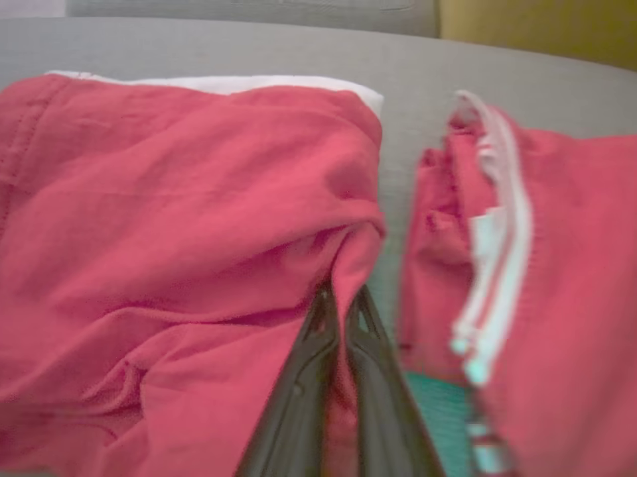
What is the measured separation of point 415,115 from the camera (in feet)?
0.72

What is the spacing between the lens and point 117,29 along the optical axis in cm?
32.2

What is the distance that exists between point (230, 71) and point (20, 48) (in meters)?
0.21

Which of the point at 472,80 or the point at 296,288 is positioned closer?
the point at 296,288

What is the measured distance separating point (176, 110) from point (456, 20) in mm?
456

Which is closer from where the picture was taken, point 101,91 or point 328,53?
point 101,91

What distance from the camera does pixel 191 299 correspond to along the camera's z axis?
0.10 m

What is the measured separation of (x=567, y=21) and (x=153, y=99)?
440 millimetres

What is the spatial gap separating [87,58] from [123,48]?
0.03 metres

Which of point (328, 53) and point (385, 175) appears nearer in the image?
point (385, 175)

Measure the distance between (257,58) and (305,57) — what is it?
1.48 inches

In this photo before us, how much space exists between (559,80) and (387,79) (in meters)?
0.15

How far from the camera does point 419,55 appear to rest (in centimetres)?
28.3

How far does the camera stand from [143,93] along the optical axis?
0.14m

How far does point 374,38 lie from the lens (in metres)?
0.30

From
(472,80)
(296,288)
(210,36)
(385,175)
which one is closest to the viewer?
(296,288)

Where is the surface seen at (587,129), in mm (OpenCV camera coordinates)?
(187, -76, 218)

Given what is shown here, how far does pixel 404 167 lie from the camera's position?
0.19 metres

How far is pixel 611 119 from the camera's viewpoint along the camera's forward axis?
8.98 inches

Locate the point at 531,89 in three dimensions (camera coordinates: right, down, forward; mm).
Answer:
(166, -117, 251)

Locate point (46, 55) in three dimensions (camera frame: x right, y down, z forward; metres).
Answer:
(-0.228, -0.154, 0.287)

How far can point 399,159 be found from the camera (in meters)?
0.19

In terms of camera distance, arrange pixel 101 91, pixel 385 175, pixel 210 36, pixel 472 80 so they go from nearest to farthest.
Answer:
1. pixel 101 91
2. pixel 385 175
3. pixel 472 80
4. pixel 210 36
